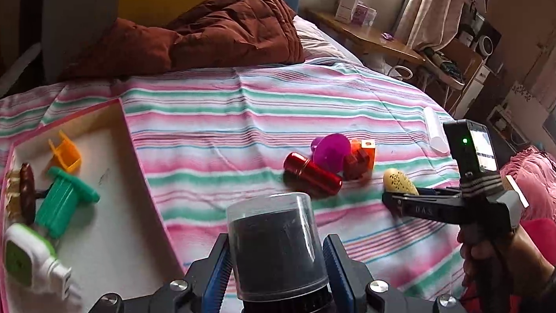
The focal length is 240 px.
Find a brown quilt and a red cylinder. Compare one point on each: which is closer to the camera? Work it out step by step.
Brown quilt: at (244, 26), depth ≈ 46.4 cm
Red cylinder: at (295, 163), depth ≈ 27.9 cm
Comparison: 27.9 < 46.4
Closer: red cylinder
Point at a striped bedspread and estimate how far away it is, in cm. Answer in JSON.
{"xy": [214, 136], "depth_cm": 30.4}
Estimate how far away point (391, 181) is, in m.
0.296
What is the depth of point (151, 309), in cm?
6.0
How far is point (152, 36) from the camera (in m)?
0.336
